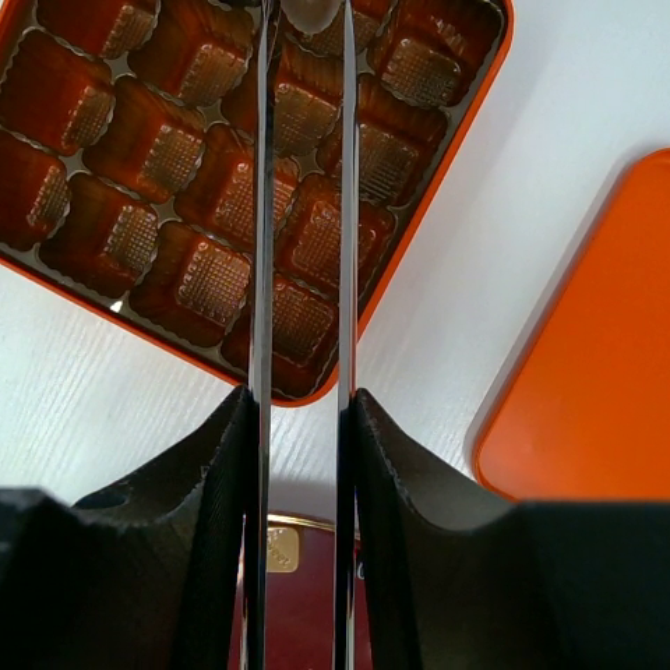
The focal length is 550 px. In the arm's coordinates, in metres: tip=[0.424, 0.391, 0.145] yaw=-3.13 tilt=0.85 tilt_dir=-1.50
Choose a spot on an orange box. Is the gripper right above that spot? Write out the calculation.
Orange box: at (157, 175)
Where the gripper would land: (317, 375)
Error right in the image ≈ -0.080 m
Error up in the image ≈ 0.092 m
Image right, in the arm's axes = (cos(yaw), sin(yaw)) = (cos(-3.13), sin(-3.13)) = (-1.000, -0.012)
Image up, in the arm's axes = (-sin(yaw), cos(yaw)) = (0.012, -1.000)
Move = error right * image right + error up * image up = -0.080 * (-1.000, -0.012) + 0.092 * (0.012, -1.000) = (0.081, -0.091) m
New position = tip + move = (0.424, 0.391) + (0.081, -0.091) = (0.505, 0.300) m
Length of the move = sqrt(0.081^2 + (-0.091)^2) = 0.122 m
Lined up (within 0.02 m)? 0.122 >= 0.02, so no
